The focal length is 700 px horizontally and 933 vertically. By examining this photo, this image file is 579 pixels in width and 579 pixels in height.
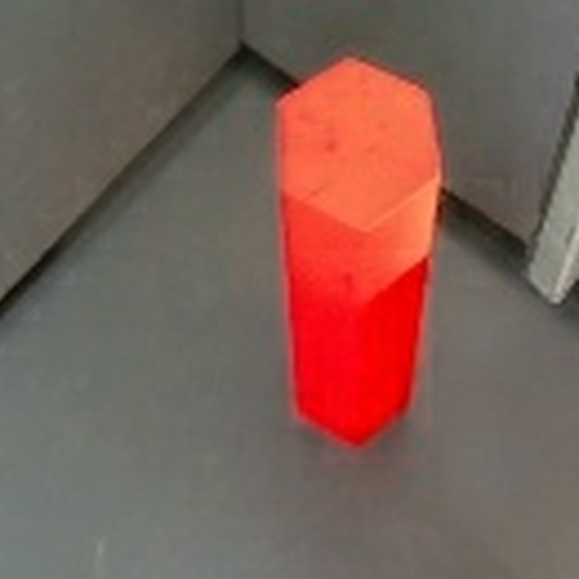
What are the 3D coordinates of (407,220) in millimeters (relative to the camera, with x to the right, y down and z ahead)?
(33, -15, 192)

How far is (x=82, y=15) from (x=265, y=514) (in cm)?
17.9

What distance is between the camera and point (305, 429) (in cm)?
27.1

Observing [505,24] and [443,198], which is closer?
[505,24]

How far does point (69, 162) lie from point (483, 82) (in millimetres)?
182

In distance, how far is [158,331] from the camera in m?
0.29

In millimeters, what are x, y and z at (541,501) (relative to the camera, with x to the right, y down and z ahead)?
(92, 58, 253)

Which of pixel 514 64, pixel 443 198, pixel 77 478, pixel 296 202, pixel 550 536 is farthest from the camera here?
pixel 443 198

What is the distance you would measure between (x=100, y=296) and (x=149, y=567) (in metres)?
0.09

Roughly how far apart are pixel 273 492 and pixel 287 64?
0.529ft

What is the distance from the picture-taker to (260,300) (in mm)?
297

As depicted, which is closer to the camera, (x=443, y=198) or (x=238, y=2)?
(x=443, y=198)

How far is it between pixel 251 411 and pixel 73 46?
0.469ft

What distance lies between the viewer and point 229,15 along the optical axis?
13.74 inches

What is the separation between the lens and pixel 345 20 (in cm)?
32.5

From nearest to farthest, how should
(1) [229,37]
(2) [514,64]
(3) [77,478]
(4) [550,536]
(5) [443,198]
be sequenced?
(4) [550,536], (3) [77,478], (2) [514,64], (5) [443,198], (1) [229,37]

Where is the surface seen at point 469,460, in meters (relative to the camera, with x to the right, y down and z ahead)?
(0.068, 0.048, 0.262)

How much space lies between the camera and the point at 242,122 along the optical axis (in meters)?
0.34

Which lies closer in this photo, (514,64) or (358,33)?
(514,64)

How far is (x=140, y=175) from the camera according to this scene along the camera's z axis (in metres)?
0.33

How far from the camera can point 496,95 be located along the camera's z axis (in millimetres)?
292

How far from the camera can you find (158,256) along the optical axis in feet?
1.02

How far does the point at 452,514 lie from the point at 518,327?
69 mm
